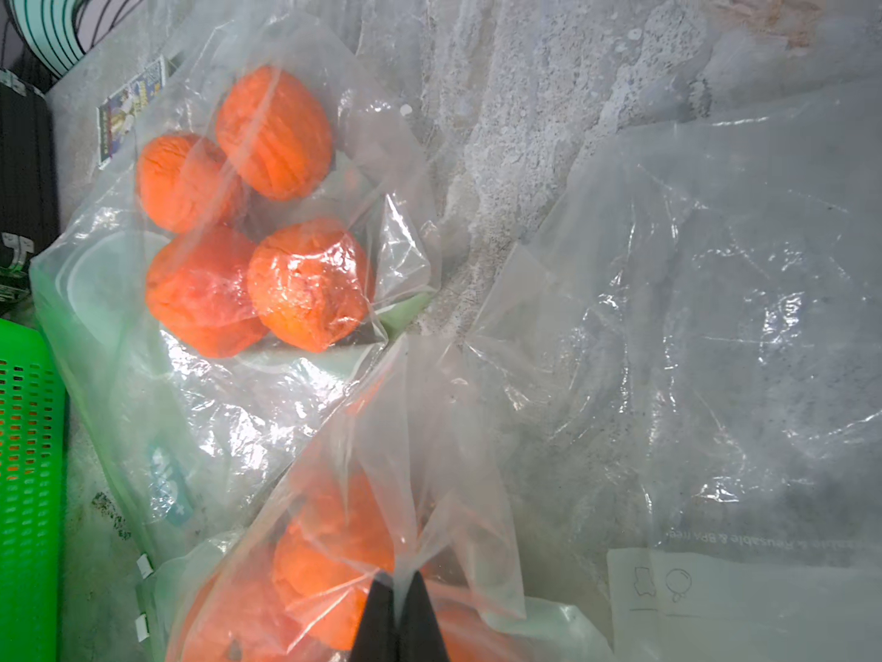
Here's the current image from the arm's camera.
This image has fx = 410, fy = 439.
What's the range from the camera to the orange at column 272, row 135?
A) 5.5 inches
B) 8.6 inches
B)
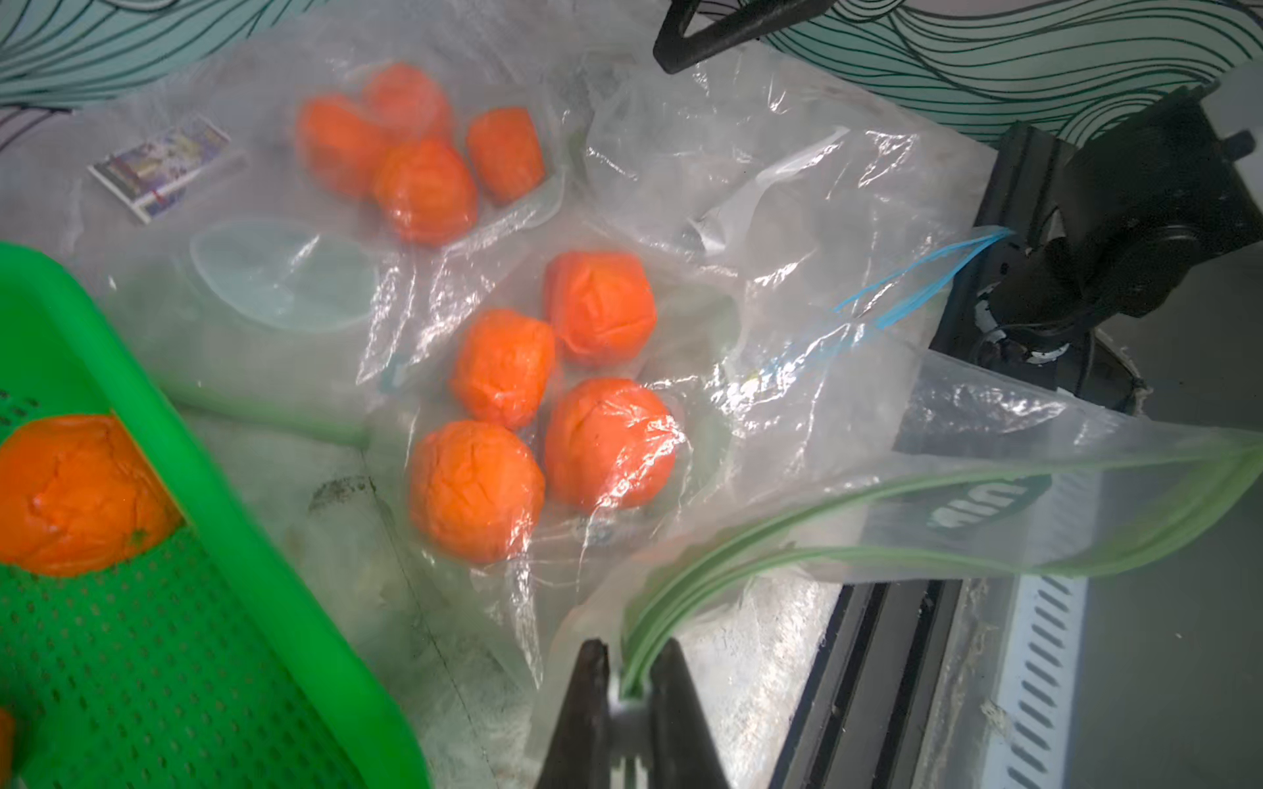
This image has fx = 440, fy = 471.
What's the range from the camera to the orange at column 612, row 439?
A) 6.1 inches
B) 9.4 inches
B)
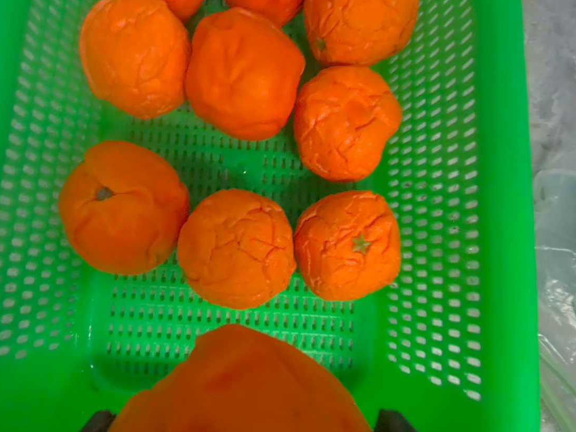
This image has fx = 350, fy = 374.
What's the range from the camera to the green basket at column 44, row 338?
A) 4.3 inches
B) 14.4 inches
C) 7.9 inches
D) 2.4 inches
C)
